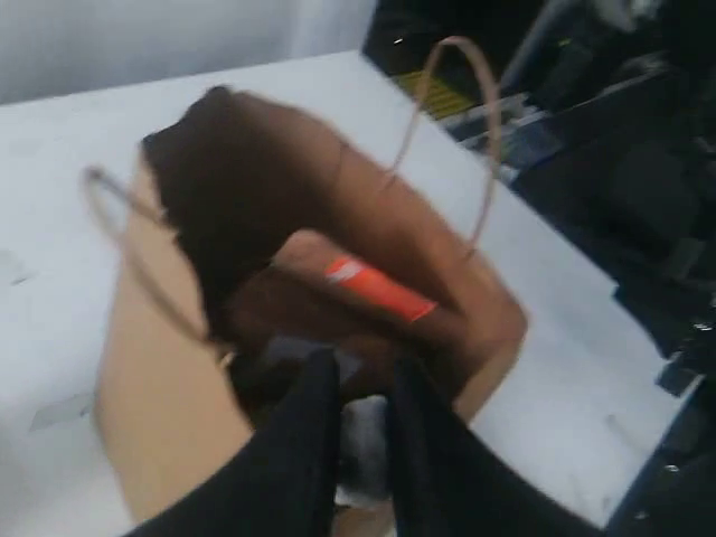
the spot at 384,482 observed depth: 10.6 centimetres
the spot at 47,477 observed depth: 40.6 centimetres
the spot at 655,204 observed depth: 171.5 centimetres
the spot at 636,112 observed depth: 312.2 centimetres
